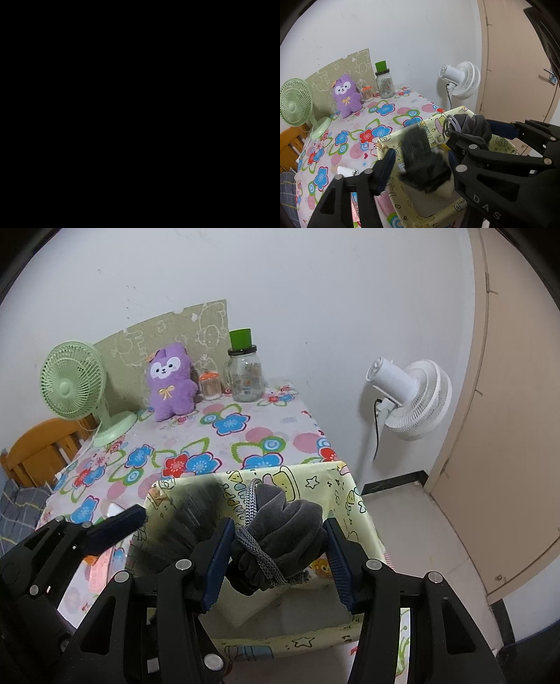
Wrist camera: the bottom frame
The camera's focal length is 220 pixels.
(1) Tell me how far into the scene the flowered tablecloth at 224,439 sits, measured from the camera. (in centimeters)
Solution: Approximately 41.6 centimeters.
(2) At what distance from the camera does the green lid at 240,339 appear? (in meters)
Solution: Approximately 0.434 meters.
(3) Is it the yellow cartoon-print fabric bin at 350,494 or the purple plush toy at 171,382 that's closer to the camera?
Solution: The yellow cartoon-print fabric bin.
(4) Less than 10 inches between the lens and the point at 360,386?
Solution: No.
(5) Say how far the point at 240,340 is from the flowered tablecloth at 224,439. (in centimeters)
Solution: Approximately 24.2 centimeters.
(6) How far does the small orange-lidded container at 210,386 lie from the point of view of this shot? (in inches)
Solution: Approximately 21.4 inches.
